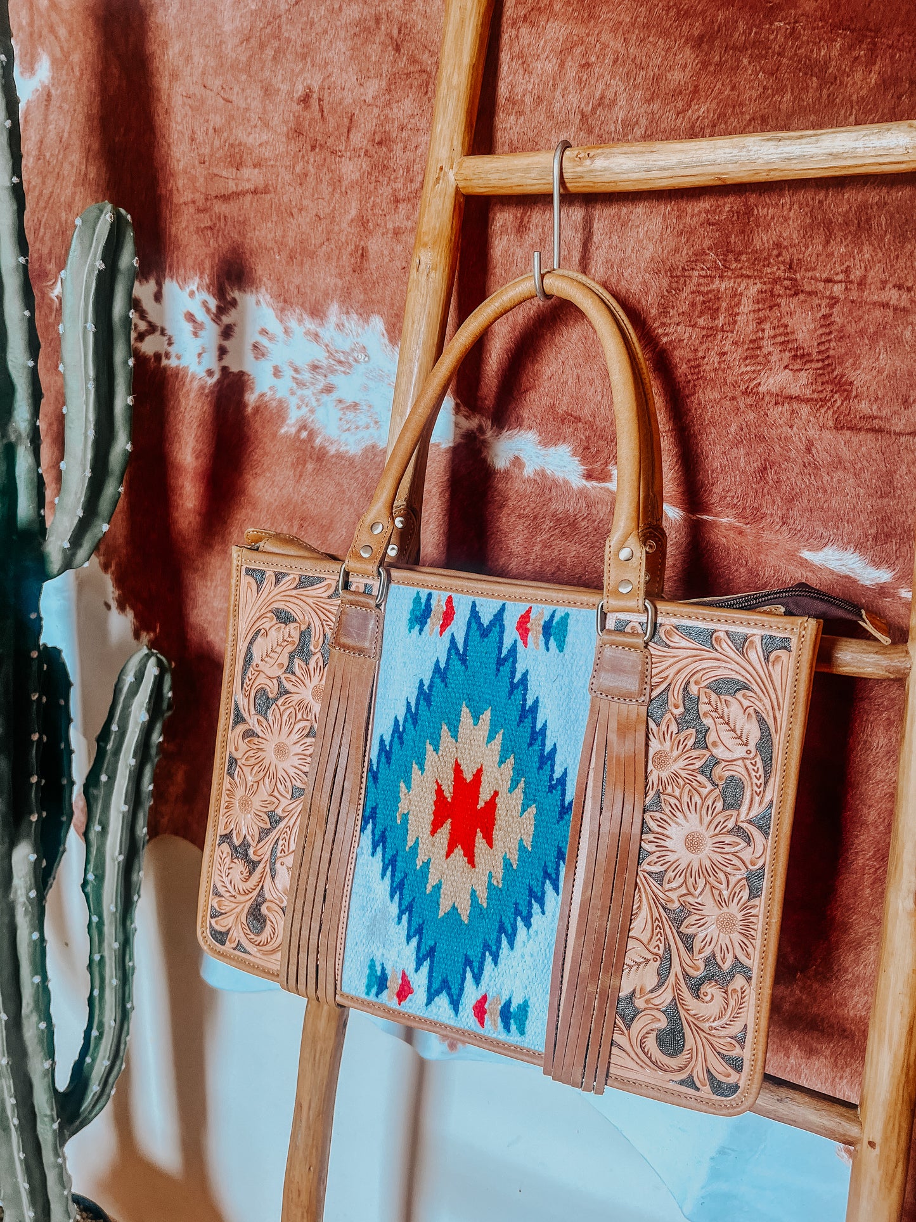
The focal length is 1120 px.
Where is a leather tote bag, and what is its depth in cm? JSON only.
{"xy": [516, 785], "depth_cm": 65.6}
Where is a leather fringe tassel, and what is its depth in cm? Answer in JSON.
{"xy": [599, 865], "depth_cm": 63.1}
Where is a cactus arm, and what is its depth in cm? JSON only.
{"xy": [114, 876], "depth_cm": 83.5}
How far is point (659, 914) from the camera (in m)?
0.62
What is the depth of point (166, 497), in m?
0.91
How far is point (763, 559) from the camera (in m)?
0.70
